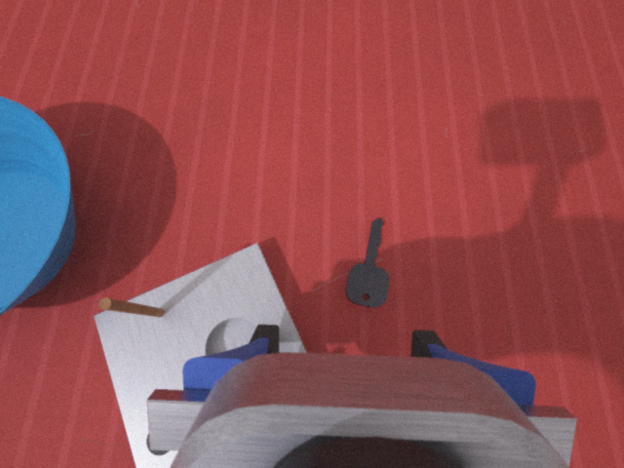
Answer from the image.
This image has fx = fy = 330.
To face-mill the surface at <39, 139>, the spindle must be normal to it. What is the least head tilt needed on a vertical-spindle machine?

Roughly 59 degrees.

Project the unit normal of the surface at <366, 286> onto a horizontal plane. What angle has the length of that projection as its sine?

Roughly 0 degrees.

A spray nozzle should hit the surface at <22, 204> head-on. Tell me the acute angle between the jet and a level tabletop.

Roughly 90 degrees.

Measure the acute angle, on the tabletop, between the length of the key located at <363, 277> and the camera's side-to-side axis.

Roughly 77 degrees.

